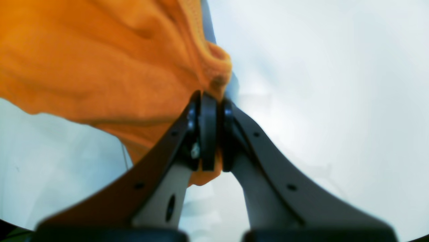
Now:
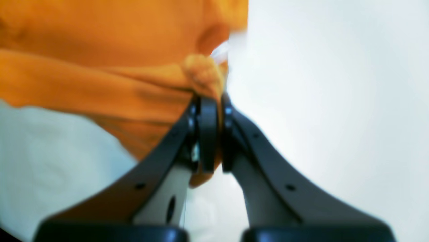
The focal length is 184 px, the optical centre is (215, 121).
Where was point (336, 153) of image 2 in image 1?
[342, 57]
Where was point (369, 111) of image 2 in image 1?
out of view
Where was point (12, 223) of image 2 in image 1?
out of view
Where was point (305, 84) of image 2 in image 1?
out of view
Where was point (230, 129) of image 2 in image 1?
on the gripper
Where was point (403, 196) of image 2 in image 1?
out of view
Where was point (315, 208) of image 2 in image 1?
on the gripper
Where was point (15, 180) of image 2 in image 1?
out of view
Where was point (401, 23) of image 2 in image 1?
out of view
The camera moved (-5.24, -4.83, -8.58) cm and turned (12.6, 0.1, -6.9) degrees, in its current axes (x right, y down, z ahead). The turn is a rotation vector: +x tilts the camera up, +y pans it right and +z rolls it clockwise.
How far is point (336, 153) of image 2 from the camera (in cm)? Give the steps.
Same point in image 1: (342, 57)
Lens distortion: small
Corrected for the turn = (342, 57) rotated by (-12.6, -0.1, 6.9) degrees = (340, 114)
Disparity in y = 114 - 153 = -39 px
Pixels from centre = 114 - 121 = -7 px
Depth = (focal length × move down - pixels from centre × move ahead) / disparity = (184 × (-4.83) - (-7) × (-8.58)) / (-39) = (-888.72 - 60.06) / (-39) = -948.78 / (-39) = 24.3 cm
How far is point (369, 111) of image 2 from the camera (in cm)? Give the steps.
Same point in image 1: out of view, so can't triangulate
Depth by eye ≈ 23.5 cm
